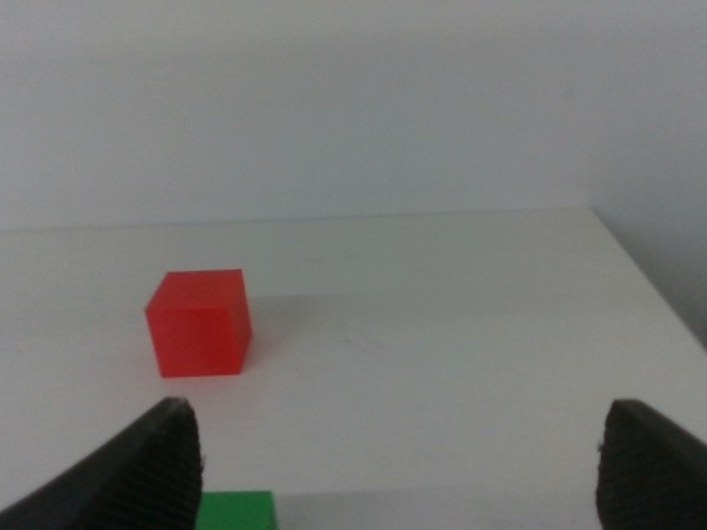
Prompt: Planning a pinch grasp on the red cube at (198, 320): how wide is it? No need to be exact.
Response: 0.06 m.

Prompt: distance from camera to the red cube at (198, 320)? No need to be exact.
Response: 0.41 m.

